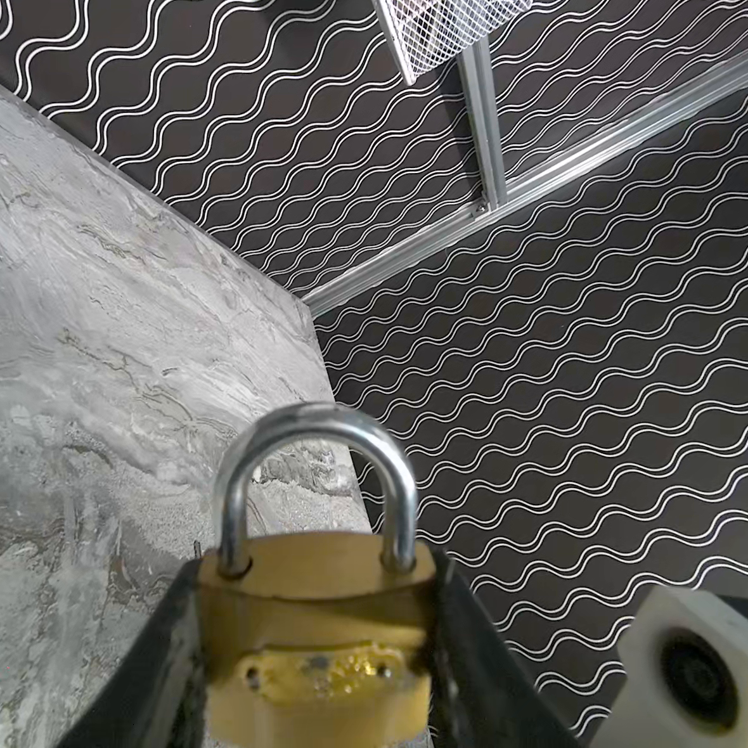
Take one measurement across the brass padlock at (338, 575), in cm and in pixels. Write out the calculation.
Actual span ≈ 4.5 cm
Opposite edges: (198, 575), (435, 575)
Span in the image = 435 - 198 = 237 px
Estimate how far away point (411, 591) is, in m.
0.077
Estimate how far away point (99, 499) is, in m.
0.300
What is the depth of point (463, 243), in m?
0.804
